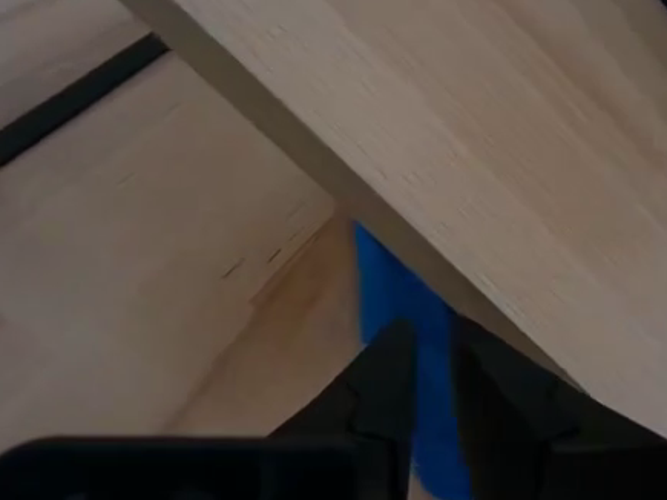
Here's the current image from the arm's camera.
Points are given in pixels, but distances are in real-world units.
d(the spot at (430, 391), the spot at (302, 279)): 88 mm
camera depth of the spot at (522, 421): 61 mm
the spot at (519, 456) distance to camera: 62 mm
the spot at (302, 279) camera depth: 247 mm
depth reading for the spot at (121, 206): 219 mm
